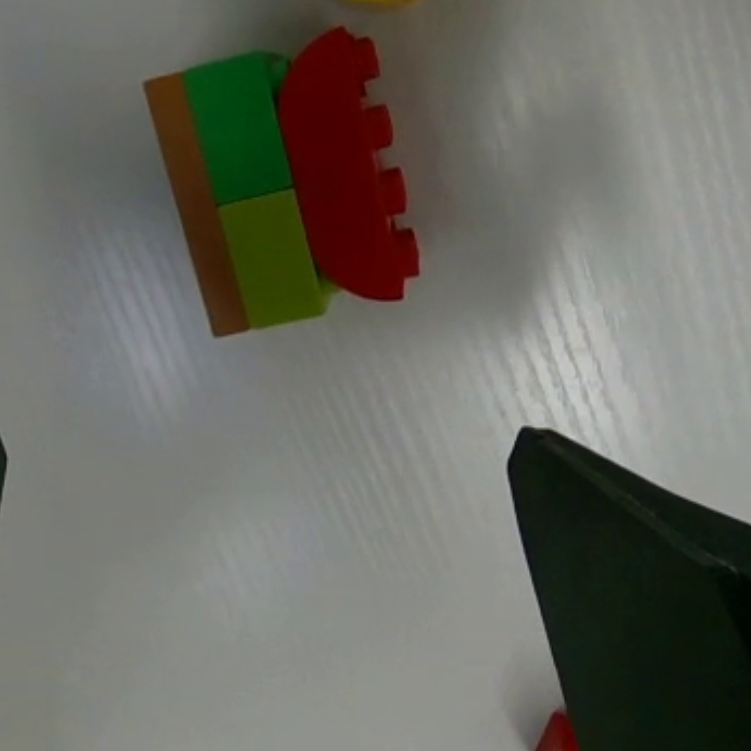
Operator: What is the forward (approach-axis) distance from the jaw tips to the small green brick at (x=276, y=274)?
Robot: Along where the gripper points, the separation between its tips and the small green brick at (x=276, y=274) is 63 millimeters.
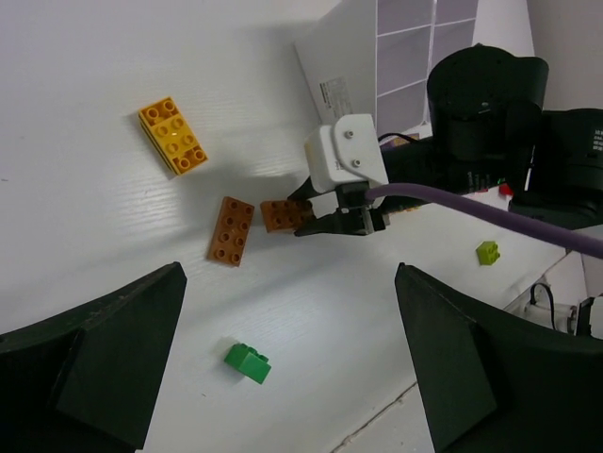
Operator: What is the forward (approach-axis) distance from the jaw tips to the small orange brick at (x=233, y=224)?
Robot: Along where the gripper points, the separation between its tips and the small orange brick at (x=233, y=224) is 151 millimeters.
